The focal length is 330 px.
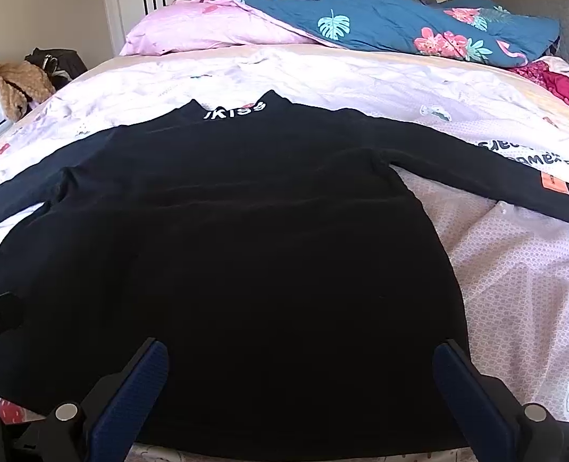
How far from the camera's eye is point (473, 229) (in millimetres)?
222

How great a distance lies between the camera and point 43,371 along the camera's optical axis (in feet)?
0.549

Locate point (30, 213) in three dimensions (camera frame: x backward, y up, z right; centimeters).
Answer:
(-32.1, 2.8, -32.3)

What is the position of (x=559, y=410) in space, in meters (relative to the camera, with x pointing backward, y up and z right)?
(-0.124, -0.108, 0.170)

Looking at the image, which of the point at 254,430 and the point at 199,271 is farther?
the point at 199,271

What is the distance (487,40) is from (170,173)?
3.881 ft

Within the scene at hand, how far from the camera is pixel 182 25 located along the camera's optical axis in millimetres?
1081

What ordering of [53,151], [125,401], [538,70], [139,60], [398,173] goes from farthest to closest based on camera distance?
1. [139,60]
2. [538,70]
3. [53,151]
4. [398,173]
5. [125,401]

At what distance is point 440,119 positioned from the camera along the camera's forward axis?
1.433 ft

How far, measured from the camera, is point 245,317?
0.194m

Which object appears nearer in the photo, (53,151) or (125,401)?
(125,401)

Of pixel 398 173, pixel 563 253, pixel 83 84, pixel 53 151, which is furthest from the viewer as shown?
pixel 83 84

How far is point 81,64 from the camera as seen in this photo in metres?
1.866

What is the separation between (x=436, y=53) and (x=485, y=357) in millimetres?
1118

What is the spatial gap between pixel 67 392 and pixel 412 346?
220mm

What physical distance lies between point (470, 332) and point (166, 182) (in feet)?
1.015

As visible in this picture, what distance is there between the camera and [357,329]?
17.9 centimetres

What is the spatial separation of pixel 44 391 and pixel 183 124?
390 millimetres

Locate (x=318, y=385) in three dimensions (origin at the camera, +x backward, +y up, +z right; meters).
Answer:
(-0.160, -0.082, 0.018)

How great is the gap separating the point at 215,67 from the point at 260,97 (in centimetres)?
28.4

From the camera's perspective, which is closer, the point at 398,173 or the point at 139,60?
the point at 398,173

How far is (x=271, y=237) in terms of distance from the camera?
9.65 inches

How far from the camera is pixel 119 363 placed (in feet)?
0.564
